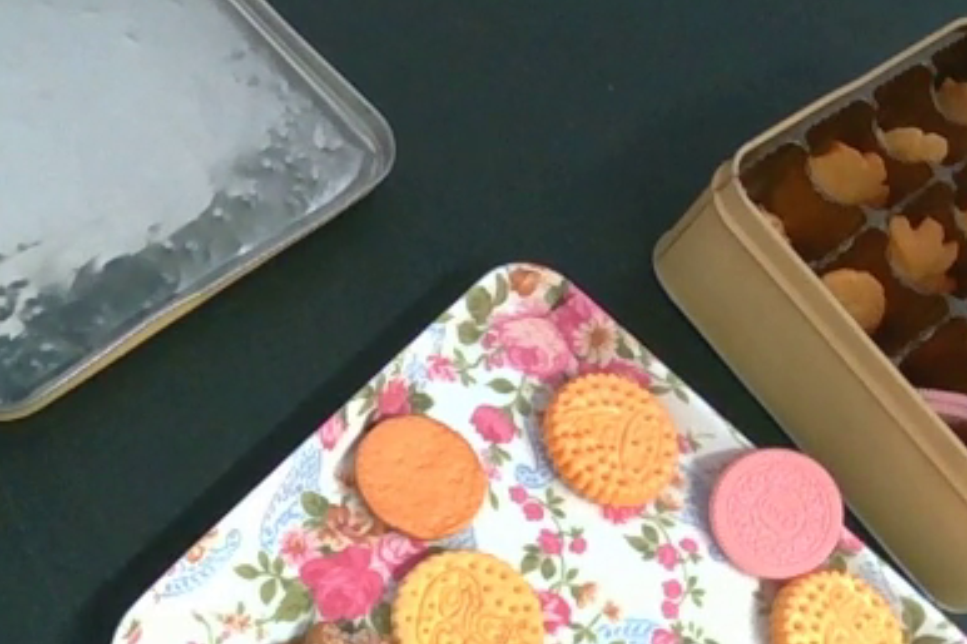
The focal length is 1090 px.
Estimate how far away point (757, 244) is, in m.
0.373
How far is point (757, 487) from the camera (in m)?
0.374
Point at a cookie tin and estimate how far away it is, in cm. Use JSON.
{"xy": [38, 121], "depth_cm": 37.3}
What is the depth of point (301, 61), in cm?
41.0
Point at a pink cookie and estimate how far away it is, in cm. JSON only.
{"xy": [777, 497], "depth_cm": 37.4}
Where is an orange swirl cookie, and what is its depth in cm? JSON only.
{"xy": [467, 617], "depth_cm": 33.2}
